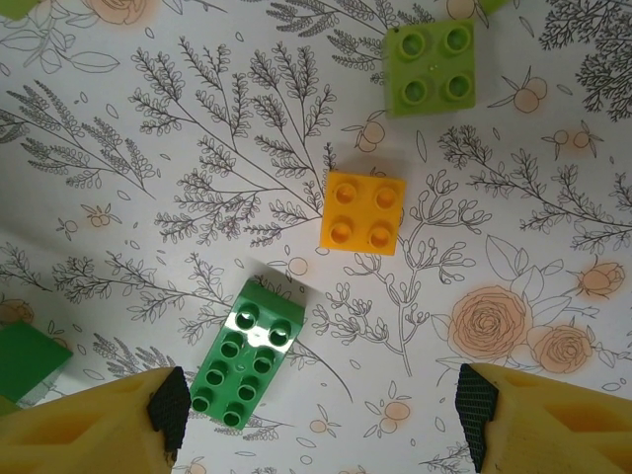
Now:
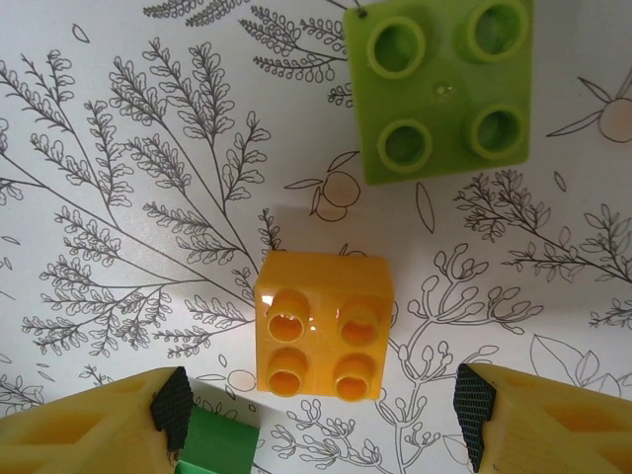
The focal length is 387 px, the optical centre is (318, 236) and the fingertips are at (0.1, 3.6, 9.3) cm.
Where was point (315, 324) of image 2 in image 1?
[360, 198]
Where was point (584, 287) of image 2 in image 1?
[514, 202]
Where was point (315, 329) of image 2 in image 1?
[360, 201]
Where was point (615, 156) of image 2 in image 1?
[524, 120]
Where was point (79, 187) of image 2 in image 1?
[217, 123]
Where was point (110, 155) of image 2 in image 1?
[241, 105]
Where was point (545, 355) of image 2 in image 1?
[495, 250]
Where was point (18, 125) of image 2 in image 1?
[190, 85]
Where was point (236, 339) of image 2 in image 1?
[298, 233]
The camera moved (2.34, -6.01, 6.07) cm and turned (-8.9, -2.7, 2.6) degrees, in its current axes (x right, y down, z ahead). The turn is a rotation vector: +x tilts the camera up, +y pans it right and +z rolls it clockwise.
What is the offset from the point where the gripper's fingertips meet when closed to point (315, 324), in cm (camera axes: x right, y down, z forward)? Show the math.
In image 1: (360, 198)
Lens distortion: small
With the camera's turn undone = (360, 198) rotated by (8.9, 2.7, -2.6) degrees = (377, 133)
Disparity in y = 133 − 324 = -191 px
Pixels from centre = 133 − 236 = -103 px
Depth = (focal length × move down − pixels from centre × move ahead) ÷ disparity = (387 × (-6.01) − (-103) × 6.07) ÷ (-191) = (-2325.87 − (-625.21)) ÷ (-191) = -1700.66 ÷ (-191) = 8.9 cm
Right of the camera = (x − centre x) × depth ÷ focal length = (315 − 318) × 8.9 ÷ 387 = -0.1 cm
Down from the camera = (y − centre y) × depth ÷ focal length = (324 − 236) × 8.9 ÷ 387 = 2.0 cm
Offset = (right, down, depth) − fingertips = (-0.1, 2.0, 8.9) − (0.1, 3.6, 9.3) = (-0.2, -1.6, -0.4) cm
Between the fingers? maybe
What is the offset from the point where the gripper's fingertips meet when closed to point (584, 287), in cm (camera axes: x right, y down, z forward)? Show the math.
In image 1: (514, 202)
Lens distortion: small
With the camera's turn undone = (514, 202) rotated by (8.9, 2.7, -2.6) degrees = (540, 128)
Disparity in y = 128 − 287 = -159 px
Pixels from centre = 128 − 236 = -108 px
Depth = (focal length × move down − pixels from centre × move ahead) ÷ disparity = (387 × (-6.01) − (-108) × 6.07) ÷ (-159) = (-2325.87 − (-655.56)) ÷ (-159) = -1670.31 ÷ (-159) = 10.5 cm
Right of the camera = (x − centre x) × depth ÷ focal length = (584 − 318) × 10.5 ÷ 387 = 7.2 cm
Down from the camera = (y − centre y) × depth ÷ focal length = (287 − 236) × 10.5 ÷ 387 = 1.4 cm
Offset = (right, down, depth) − fingertips = (7.2, 1.4, 10.5) − (0.1, 3.6, 9.3) = (7.1, -2.2, 1.2) cm
Between the fingers? no
